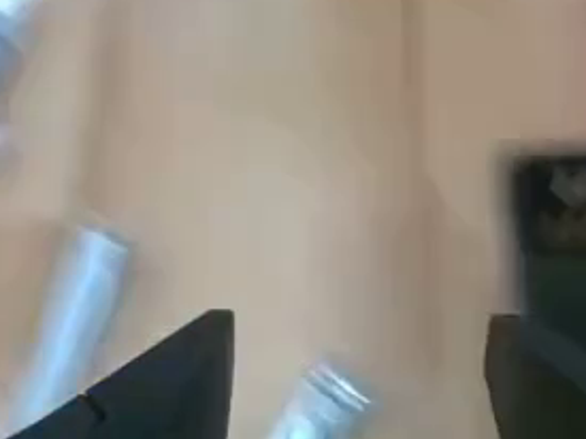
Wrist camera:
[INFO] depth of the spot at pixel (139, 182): 26.7 centimeters
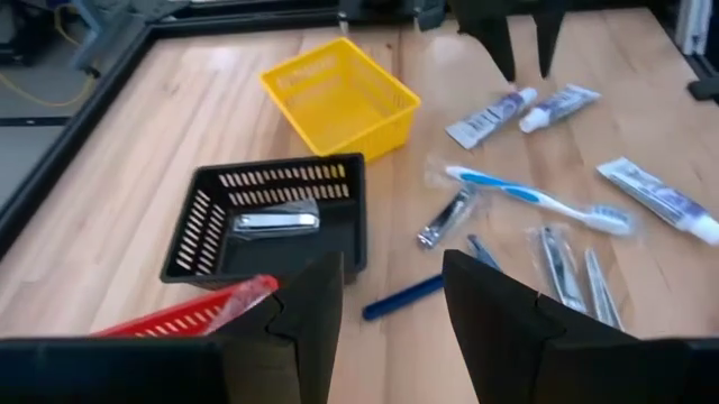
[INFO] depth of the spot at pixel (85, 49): 213.5 centimeters
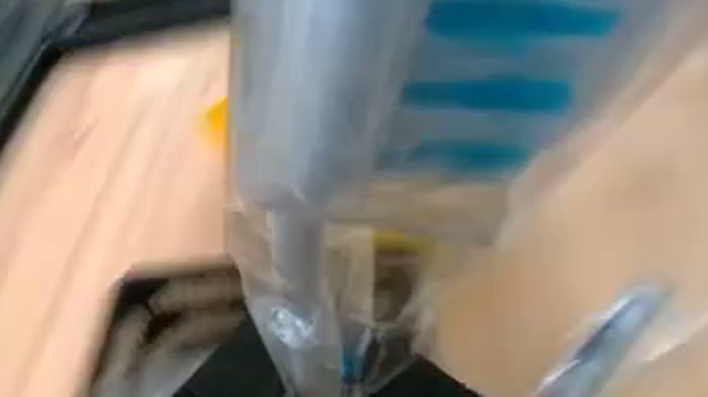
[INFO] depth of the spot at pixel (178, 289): 32.6 centimeters
